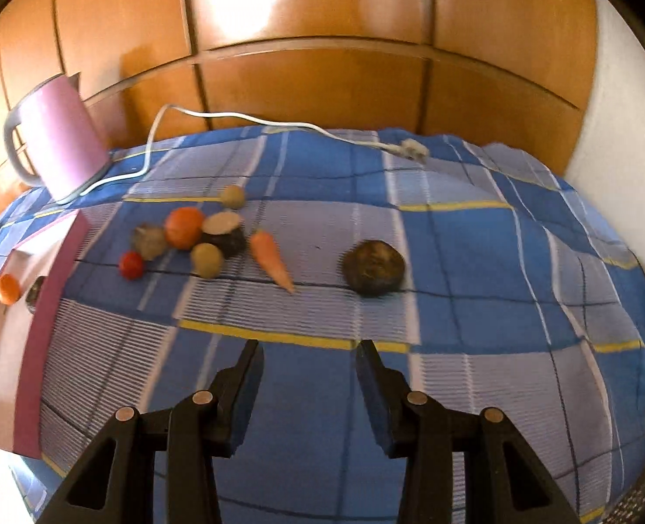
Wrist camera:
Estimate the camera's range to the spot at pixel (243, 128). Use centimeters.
Roughly 40.0 cm from the viewpoint.
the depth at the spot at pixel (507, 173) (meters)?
The depth is 0.345 m.
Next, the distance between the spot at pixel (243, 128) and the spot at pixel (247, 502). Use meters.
About 0.476 m.
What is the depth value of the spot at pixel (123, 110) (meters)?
Roughly 0.387 m from the viewpoint.
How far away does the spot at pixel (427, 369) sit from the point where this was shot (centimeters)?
That's 15.4 cm.
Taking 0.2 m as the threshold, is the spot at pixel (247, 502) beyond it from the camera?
No.
